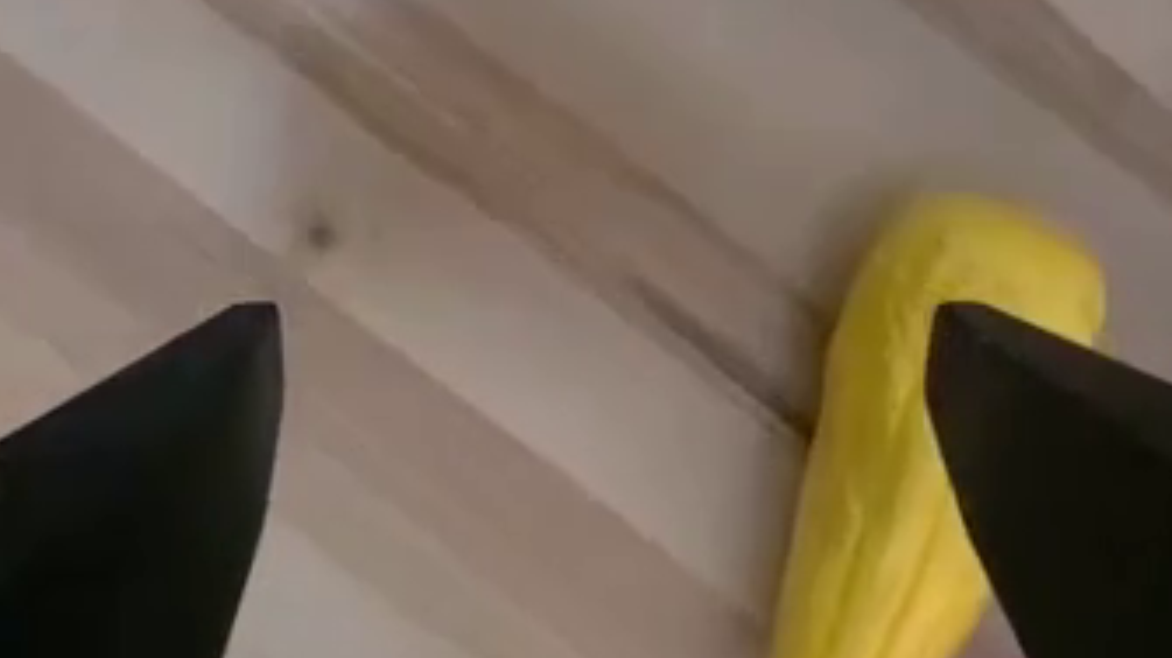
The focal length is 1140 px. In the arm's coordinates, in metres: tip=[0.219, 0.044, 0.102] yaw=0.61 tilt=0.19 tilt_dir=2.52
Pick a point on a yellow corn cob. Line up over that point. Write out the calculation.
Yellow corn cob: pixel (886, 593)
Spot straight below the gripper: (618, 161)
Offset right in the picture ≈ 0.047 m
Offset up in the picture ≈ -0.069 m
Picture right, in the arm's axes = (cos(yaw), sin(yaw)) = (cos(0.61), sin(0.61)) = (0.820, 0.573)
Picture up, in the arm's axes = (-sin(yaw), cos(yaw)) = (-0.573, 0.820)
Move = offset right × picture right + offset up × picture up = 0.047 × (0.820, 0.573) + (-0.069) × (-0.573, 0.820) = (0.078, -0.030) m
New position = tip + move = (0.219, 0.044) + (0.078, -0.030) = (0.297, 0.014) m
Distance to move = √(0.078² + (-0.030)²) = 0.084 m
Lined up before the move (within 0.02 m)? 0.084 ≥ 0.02, so no
